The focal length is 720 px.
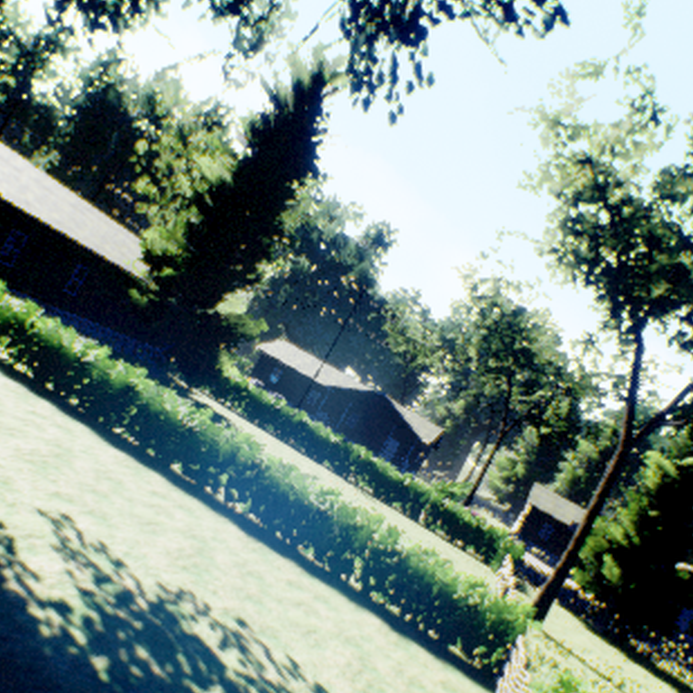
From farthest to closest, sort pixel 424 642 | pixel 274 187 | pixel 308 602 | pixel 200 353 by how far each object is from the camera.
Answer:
pixel 200 353 → pixel 274 187 → pixel 424 642 → pixel 308 602

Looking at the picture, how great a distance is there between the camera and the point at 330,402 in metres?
76.4

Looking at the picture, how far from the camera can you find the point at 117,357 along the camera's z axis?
3971 cm

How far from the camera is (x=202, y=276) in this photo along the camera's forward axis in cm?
3818

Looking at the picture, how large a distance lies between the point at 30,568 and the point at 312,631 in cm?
601

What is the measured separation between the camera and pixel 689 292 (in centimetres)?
2487

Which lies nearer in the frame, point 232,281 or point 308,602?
point 308,602

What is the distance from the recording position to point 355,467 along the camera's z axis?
45114 mm

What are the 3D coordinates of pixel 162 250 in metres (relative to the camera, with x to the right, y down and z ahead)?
(-9.91, -5.00, 38.60)

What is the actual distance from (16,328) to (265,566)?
11.7 metres

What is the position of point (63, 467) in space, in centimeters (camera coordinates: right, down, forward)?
(-610, 264, 1499)

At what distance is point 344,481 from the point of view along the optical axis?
4253cm

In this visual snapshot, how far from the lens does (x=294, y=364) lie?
3067 inches

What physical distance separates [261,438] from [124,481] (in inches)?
935

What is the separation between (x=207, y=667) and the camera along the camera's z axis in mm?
9709

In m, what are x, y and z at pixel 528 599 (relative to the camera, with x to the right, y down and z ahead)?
(9.27, 13.11, 36.20)

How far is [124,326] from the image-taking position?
41.1 metres

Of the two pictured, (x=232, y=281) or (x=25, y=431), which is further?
(x=232, y=281)

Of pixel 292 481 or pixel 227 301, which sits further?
pixel 227 301

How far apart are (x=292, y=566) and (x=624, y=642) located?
1143 inches

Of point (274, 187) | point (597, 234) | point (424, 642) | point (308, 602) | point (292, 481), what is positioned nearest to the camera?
point (308, 602)

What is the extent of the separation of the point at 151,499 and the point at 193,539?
6.04 ft

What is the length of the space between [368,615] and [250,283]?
2702cm
